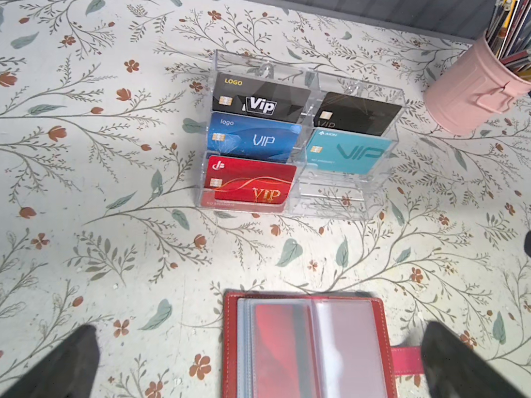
Input: If I tell a helper to swap the teal credit card at pixel (343, 151) with the red VIP card at pixel (240, 180), in which direction would they carry the red VIP card at pixel (240, 180) across the image, right or left?
Output: Right
Input: Does nudging the teal credit card at pixel (343, 151) on its right side, as the camera sees it, move it farther or closer, relative to the black VIP card at pixel (253, 97)?
Output: Closer
